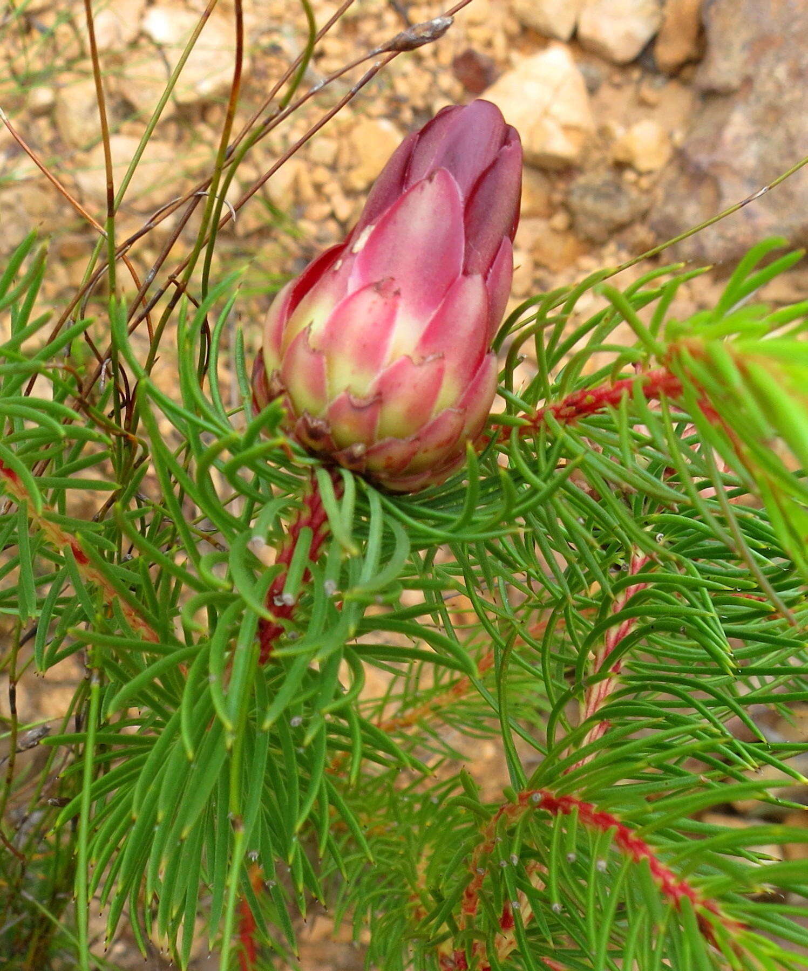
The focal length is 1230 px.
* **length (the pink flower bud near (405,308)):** 2.3 in
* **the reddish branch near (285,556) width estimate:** 0.2 in
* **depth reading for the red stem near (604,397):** 7.8 in
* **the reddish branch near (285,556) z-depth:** 8.0 in
